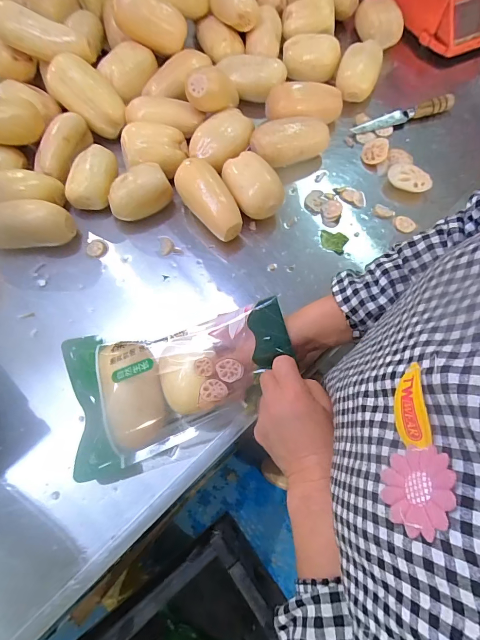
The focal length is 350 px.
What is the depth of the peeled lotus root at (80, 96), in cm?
64.8
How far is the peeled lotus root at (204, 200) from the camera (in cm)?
54.8
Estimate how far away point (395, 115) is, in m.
0.641
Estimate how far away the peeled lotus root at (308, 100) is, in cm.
64.0
